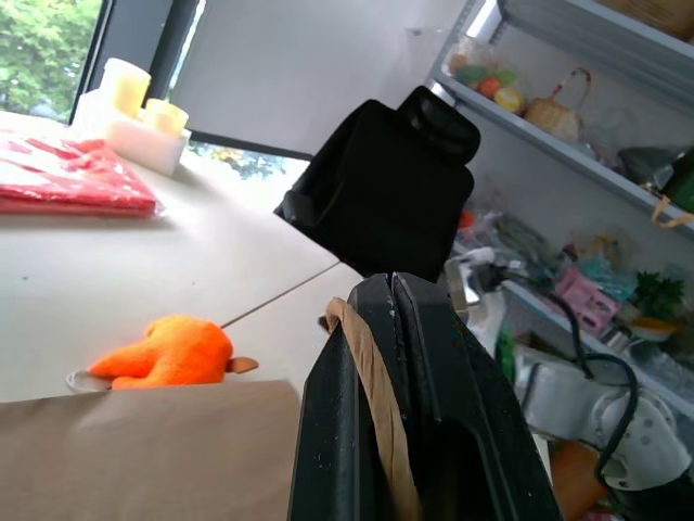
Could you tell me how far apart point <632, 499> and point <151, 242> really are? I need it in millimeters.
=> 511 millimeters
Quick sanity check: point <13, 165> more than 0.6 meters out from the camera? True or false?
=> false
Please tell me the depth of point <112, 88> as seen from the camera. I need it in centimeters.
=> 59.6 centimeters
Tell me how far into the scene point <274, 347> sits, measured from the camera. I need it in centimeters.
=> 44.2 centimeters
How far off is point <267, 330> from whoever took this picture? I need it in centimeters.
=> 46.1 centimeters
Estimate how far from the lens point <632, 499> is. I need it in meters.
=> 0.322 meters
